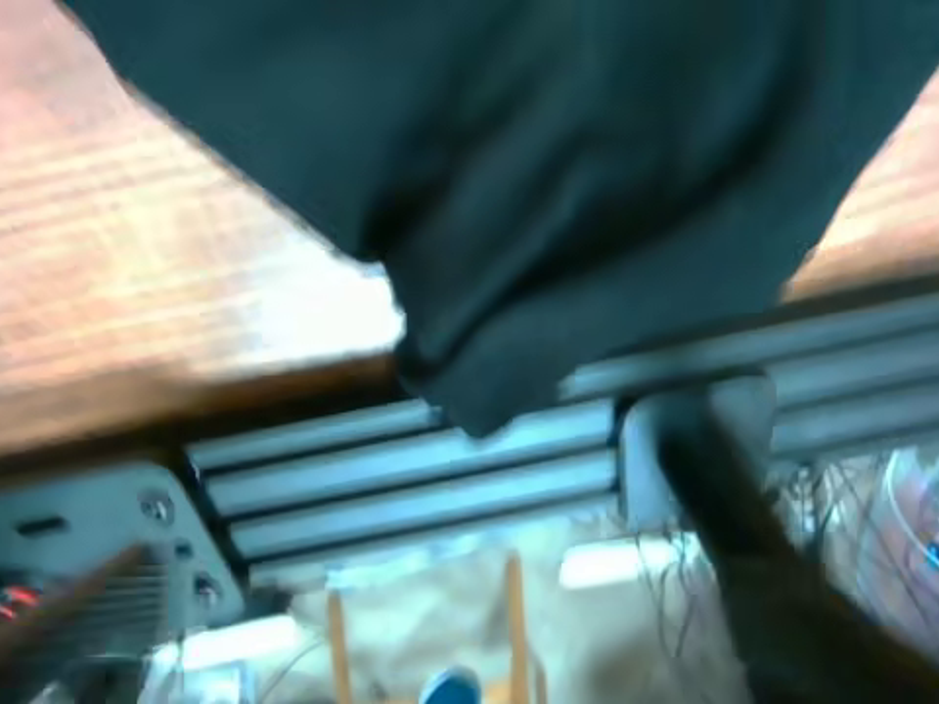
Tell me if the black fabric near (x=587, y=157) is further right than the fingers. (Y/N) Y
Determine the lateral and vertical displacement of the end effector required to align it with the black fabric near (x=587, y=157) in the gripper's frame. Go 0.037m right and 0.045m up.
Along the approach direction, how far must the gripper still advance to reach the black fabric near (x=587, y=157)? Roughly 0.105m ahead of the tips.
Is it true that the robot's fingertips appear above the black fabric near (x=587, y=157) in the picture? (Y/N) N.
